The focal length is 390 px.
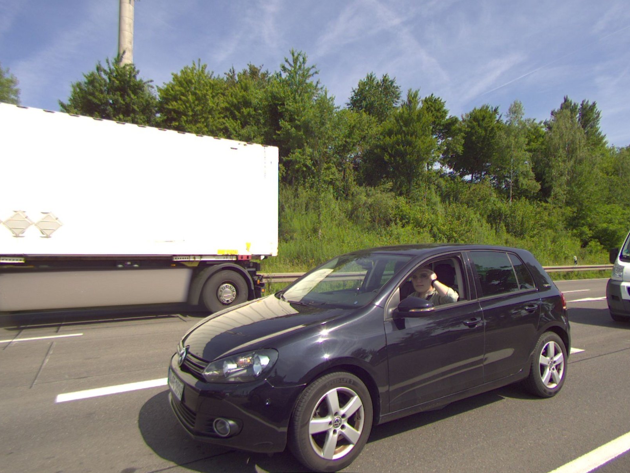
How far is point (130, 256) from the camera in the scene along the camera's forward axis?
8796 mm

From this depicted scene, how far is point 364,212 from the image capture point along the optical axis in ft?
92.3

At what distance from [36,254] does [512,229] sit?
1377 inches

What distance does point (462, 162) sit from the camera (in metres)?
42.2

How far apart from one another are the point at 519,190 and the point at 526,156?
7.32 m

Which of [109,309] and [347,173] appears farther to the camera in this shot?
[347,173]

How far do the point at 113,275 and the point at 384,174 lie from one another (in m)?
31.0

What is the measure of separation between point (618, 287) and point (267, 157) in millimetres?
8017

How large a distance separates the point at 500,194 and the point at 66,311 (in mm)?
44018

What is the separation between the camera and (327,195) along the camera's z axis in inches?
1195

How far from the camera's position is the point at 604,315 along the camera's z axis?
334 inches

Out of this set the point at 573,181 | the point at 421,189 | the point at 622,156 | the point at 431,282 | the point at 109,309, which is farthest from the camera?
the point at 622,156

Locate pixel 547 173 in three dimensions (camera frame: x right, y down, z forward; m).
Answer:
(23.35, -6.04, 38.73)

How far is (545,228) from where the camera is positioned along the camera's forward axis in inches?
1408

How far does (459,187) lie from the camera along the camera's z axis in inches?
1441

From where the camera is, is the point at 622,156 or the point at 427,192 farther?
the point at 622,156

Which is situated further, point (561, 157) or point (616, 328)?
point (561, 157)

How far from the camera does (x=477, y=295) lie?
11.4 ft

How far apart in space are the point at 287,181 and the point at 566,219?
3924cm

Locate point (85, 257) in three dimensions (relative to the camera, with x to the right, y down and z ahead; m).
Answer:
(-4.87, 0.42, 8.27)

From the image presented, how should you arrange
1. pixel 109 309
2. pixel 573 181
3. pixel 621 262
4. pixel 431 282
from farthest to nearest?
pixel 573 181 > pixel 109 309 > pixel 621 262 > pixel 431 282

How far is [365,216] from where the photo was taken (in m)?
28.0

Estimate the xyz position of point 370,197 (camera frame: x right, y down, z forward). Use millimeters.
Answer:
(3730, -2514, 26047)
